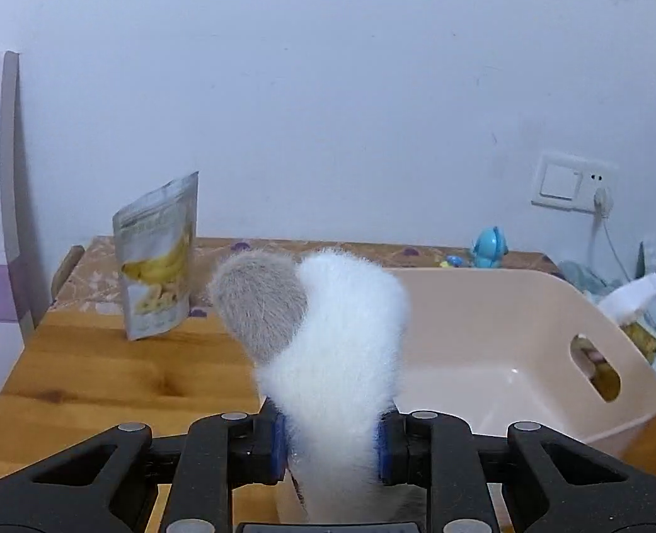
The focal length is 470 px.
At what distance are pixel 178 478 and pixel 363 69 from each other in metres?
0.600

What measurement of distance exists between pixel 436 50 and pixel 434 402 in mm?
457

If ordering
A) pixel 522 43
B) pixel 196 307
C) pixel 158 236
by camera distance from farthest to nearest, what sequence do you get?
pixel 522 43 → pixel 196 307 → pixel 158 236

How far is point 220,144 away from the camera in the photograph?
61.7cm

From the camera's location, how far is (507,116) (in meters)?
0.639

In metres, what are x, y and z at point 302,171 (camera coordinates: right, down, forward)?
(-0.035, -0.134, 0.649)

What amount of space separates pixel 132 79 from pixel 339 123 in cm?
29.0

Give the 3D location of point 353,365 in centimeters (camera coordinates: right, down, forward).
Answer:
(0.7, 2.5, 11.9)

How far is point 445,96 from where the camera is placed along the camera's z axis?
0.617m

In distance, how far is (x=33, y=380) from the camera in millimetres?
385

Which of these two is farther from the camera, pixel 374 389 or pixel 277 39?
pixel 277 39

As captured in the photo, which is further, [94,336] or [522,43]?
[522,43]

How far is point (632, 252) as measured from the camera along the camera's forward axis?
78.9cm

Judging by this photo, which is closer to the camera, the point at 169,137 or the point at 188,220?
the point at 188,220

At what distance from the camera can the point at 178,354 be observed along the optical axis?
0.452 m

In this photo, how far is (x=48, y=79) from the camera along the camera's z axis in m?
0.531

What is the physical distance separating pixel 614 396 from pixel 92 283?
1.957 ft

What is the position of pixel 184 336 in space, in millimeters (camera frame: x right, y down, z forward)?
(-151, 73, 476)

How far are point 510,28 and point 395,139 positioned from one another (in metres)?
0.241

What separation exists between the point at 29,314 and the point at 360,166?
1.791 ft

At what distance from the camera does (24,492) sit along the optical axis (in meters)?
0.060

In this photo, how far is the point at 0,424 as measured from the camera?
0.330 metres

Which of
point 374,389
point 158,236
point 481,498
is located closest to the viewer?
point 481,498
